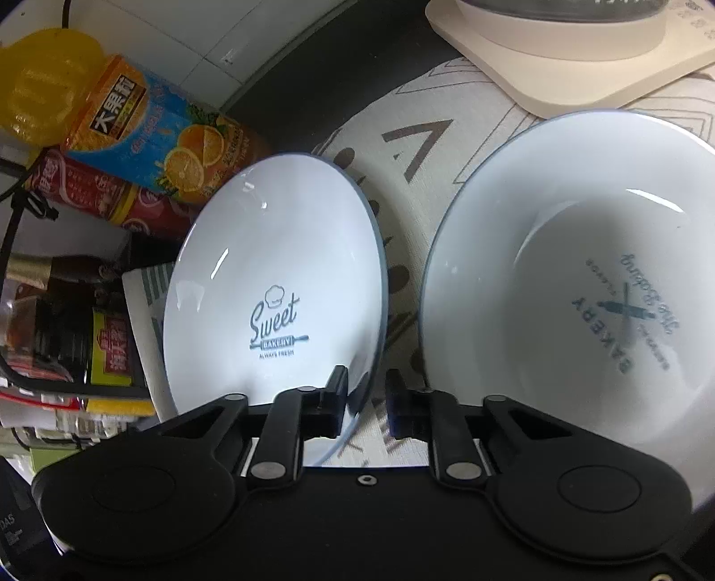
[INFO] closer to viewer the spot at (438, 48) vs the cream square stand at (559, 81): the cream square stand at (559, 81)
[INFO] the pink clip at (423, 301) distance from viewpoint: no pink clip in view
